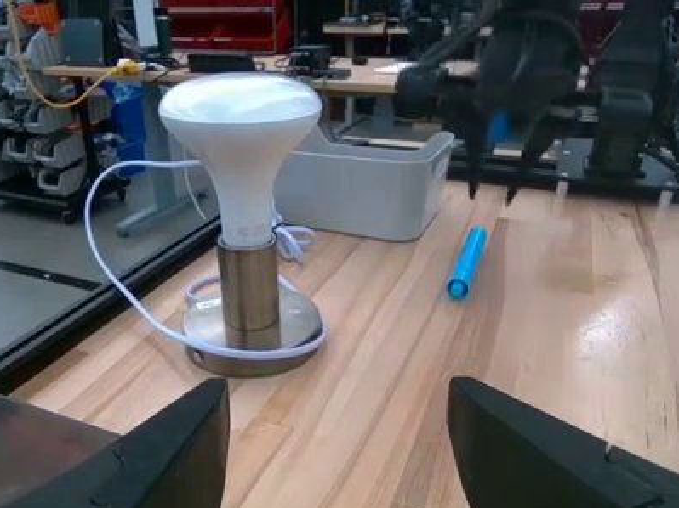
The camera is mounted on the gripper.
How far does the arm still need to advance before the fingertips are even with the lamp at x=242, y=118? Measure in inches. The lamp at x=242, y=118: 8 in.
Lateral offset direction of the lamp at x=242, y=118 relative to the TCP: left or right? I'm going with left.
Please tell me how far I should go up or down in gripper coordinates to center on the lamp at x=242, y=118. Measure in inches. It's 2 in up.
